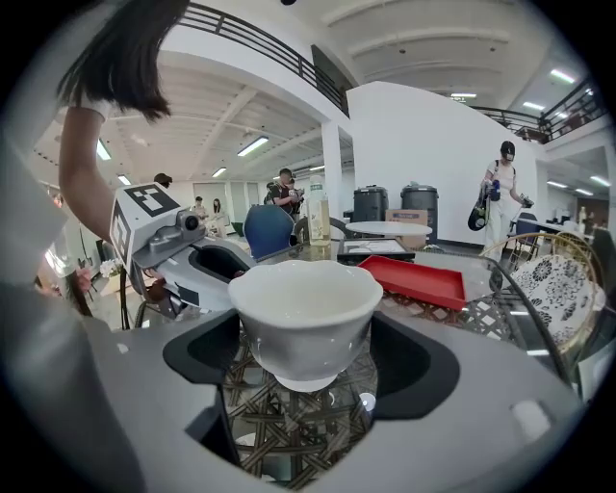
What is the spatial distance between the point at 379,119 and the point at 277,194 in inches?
107.95

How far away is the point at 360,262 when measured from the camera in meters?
0.363

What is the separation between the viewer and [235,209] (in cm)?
630.7

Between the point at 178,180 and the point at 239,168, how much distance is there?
254.1 centimetres

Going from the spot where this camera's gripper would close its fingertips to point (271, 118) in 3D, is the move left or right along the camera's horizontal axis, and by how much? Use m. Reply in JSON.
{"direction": "left", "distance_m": 0.674}

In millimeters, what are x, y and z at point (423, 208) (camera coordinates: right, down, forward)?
(1728, -504, 1793)

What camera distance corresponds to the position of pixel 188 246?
14.4cm

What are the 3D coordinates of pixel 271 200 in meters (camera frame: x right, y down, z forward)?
(-0.583, -0.702, 2.363)

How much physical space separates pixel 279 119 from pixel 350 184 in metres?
3.535

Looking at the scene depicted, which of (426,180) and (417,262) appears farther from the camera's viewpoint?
(426,180)

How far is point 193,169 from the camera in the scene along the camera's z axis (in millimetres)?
3759

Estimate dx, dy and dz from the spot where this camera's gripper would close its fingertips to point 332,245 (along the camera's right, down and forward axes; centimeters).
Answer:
(10.3, -4.3, 42.5)

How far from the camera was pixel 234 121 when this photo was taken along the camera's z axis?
7.026 feet

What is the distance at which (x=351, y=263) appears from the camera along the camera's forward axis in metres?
0.366

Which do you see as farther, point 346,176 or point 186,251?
point 346,176

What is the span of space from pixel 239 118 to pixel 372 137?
2.744m

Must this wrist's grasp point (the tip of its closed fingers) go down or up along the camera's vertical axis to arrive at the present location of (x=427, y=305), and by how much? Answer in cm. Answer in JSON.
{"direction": "down", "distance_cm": 4.5}

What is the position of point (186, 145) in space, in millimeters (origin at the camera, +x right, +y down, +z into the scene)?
(-2872, -2307, 2489)

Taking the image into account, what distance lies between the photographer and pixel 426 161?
2.100m

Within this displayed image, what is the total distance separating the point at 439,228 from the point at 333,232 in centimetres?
220.4

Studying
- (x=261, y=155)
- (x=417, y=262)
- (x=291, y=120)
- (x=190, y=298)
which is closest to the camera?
(x=190, y=298)

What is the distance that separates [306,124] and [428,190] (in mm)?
2747

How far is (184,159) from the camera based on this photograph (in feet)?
10.129

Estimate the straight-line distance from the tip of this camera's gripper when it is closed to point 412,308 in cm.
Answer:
18.8

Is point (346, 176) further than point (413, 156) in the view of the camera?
Yes

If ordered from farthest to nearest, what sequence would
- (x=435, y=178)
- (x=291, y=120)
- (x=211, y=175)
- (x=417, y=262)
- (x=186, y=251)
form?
1. (x=211, y=175)
2. (x=291, y=120)
3. (x=435, y=178)
4. (x=417, y=262)
5. (x=186, y=251)

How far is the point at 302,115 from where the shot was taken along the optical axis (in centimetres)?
231.5
